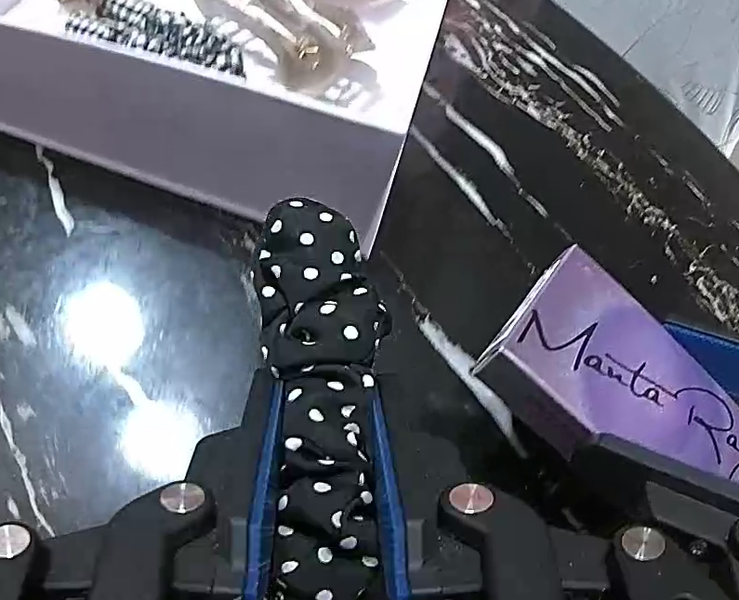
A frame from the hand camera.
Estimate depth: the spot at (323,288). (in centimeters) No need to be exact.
13
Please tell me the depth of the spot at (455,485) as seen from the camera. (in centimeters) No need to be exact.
9
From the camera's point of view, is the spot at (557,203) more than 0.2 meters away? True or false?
true
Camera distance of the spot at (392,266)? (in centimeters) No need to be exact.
21
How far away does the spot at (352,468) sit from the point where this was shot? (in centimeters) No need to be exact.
11
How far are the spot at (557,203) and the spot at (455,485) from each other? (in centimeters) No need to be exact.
19
